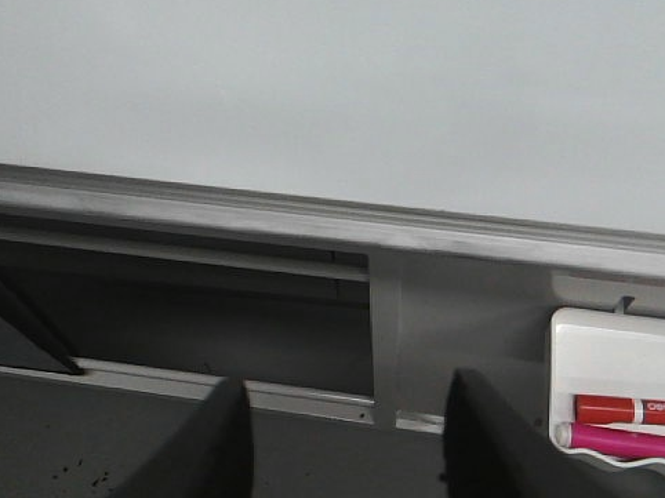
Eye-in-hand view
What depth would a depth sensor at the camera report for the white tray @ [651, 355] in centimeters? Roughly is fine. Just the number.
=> 40
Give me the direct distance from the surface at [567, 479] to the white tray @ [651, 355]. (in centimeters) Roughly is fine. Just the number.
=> 36
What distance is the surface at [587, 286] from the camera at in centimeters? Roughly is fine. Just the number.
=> 38
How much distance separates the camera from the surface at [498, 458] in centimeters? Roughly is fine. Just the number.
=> 9
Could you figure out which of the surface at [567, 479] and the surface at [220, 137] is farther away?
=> surface at [220, 137]
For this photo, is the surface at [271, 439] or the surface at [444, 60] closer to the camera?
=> surface at [444, 60]
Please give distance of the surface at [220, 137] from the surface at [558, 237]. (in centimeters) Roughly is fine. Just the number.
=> 15
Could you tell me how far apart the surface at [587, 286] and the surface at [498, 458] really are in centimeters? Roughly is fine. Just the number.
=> 32
